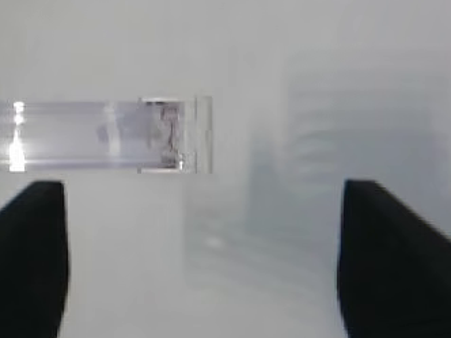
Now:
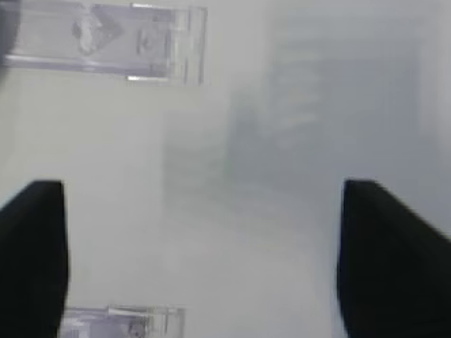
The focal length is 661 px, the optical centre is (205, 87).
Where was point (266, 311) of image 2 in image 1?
[287, 93]
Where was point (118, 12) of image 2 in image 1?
out of view
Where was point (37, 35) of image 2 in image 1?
out of view
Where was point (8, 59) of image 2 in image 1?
out of view
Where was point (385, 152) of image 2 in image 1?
out of view
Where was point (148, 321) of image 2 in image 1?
[178, 109]
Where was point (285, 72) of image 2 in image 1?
out of view
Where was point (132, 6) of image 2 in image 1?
out of view
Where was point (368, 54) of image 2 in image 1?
out of view
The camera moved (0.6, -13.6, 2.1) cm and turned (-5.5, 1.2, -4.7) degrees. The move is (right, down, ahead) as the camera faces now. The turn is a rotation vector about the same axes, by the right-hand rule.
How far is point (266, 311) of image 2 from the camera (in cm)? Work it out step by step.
Same point in image 1: (287, 93)
Lens distortion: small
Corrected for the turn = (287, 93) rotated by (5.5, -1.2, 4.7) degrees = (275, 36)
Disparity in y = 36 - 311 = -275 px
Pixels from centre = 36 - 87 = -51 px
Depth = (focal length * move down - pixels from centre * move ahead) / disparity = (661 * (-13.6) - (-51) * 2.1) / (-275) = (-8989.6 - (-107.1)) / (-275) = -8882.5 / (-275) = 32.3 cm
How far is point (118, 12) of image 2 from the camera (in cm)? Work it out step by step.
Same point in image 1: out of view, so can't triangulate
Depth by eye: about 32.1 cm
